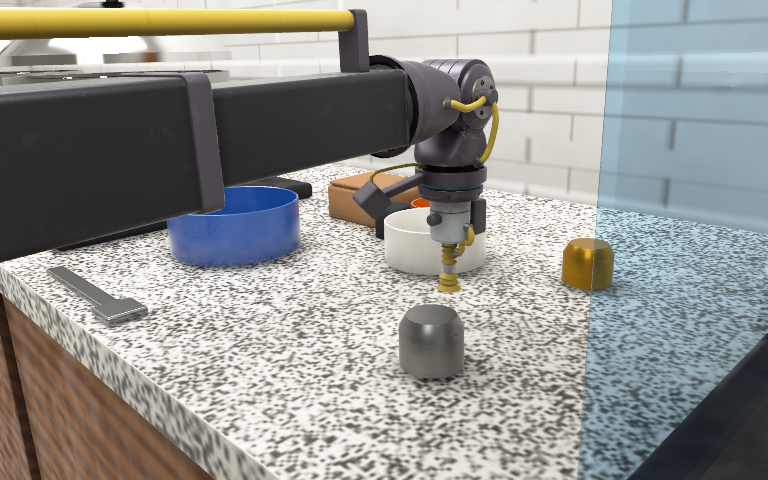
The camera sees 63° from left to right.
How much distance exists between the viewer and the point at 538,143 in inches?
57.84

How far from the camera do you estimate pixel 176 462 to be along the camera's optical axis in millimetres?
699

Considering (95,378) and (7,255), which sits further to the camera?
(95,378)

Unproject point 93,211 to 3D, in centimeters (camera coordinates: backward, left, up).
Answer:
(-31.4, 14.5, 1.4)

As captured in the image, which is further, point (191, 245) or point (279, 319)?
point (191, 245)

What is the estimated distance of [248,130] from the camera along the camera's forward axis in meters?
0.39

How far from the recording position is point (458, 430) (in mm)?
448

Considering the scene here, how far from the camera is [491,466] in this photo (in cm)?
40.9

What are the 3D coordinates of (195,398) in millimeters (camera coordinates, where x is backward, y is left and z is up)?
(-500, 150, -126)

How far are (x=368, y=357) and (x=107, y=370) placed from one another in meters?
0.26

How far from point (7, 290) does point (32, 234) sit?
65.3 cm

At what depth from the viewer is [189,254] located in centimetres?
81.0

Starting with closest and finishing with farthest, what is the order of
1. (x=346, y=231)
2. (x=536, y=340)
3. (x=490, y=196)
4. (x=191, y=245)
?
(x=536, y=340)
(x=191, y=245)
(x=346, y=231)
(x=490, y=196)

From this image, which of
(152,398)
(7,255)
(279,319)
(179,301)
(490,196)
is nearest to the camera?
(7,255)

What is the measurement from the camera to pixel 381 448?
0.43 meters

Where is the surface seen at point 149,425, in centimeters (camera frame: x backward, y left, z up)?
(-73.6, 27.5, -21.8)

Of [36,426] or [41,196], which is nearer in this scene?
[41,196]

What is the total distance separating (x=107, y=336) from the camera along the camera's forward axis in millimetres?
616

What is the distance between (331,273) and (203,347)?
0.735 feet

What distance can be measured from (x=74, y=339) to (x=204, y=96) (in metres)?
0.44

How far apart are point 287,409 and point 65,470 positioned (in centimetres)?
83.1

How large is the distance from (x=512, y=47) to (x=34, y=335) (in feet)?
3.77

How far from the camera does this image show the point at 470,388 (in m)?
0.50
